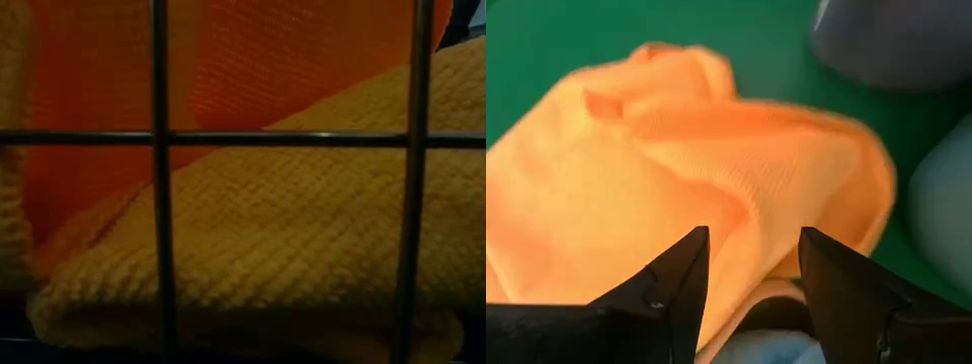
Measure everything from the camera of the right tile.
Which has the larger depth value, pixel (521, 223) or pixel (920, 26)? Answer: I think pixel (521, 223).
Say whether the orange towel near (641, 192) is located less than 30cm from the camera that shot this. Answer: Yes
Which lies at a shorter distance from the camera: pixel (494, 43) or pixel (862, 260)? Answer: Going with pixel (862, 260).
